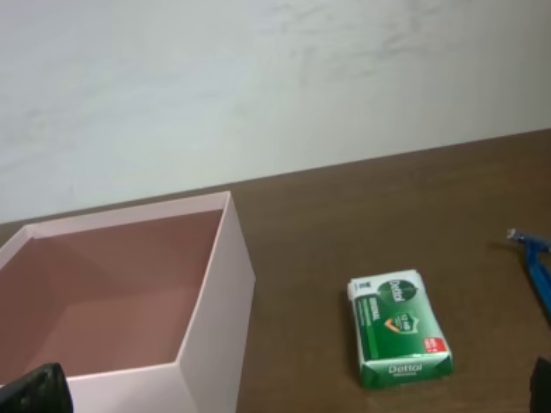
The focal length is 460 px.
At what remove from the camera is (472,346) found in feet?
0.997

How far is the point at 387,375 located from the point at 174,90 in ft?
1.481

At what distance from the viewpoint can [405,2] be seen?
1.756ft

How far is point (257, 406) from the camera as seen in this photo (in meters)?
0.298

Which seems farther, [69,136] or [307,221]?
[69,136]

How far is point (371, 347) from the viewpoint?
0.943ft

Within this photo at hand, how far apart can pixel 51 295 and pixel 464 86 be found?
53.1 centimetres

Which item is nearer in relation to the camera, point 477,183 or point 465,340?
point 465,340

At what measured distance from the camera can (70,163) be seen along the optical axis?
651 millimetres

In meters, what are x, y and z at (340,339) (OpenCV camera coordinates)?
(0.049, 0.099, 0.337)

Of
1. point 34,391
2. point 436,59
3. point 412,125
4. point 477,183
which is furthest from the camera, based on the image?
point 412,125

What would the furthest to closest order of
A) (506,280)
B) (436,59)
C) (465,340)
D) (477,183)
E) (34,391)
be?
1. (436,59)
2. (477,183)
3. (506,280)
4. (465,340)
5. (34,391)

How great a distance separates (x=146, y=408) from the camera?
23.1cm

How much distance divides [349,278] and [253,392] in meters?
0.137

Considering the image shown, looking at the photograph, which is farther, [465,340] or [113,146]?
[113,146]

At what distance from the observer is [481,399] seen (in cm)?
26.7

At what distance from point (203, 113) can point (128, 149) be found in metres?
0.119

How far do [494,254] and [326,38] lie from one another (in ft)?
1.067

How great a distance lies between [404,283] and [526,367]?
0.312ft

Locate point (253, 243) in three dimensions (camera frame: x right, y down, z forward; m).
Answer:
(-0.023, 0.040, 0.486)

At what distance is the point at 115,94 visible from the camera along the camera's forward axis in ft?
1.973

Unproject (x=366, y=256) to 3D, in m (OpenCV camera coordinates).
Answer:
(0.085, 0.047, 0.423)

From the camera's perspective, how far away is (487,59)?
0.560 meters
